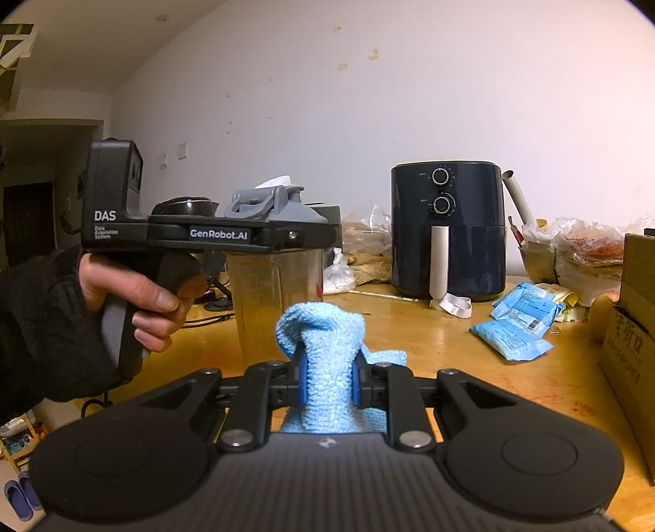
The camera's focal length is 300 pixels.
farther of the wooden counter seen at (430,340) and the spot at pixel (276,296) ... wooden counter seen at (430,340)
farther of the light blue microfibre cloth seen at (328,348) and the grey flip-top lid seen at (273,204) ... grey flip-top lid
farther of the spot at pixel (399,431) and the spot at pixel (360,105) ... spot at pixel (360,105)
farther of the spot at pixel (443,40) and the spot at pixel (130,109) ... spot at pixel (130,109)
